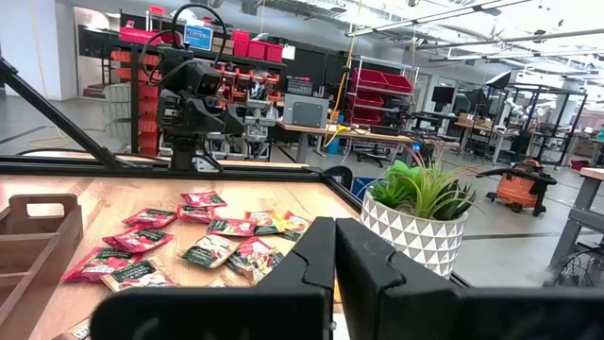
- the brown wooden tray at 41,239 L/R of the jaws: Left
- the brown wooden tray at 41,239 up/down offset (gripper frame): 12.9 cm down
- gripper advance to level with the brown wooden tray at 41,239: 18.5 cm
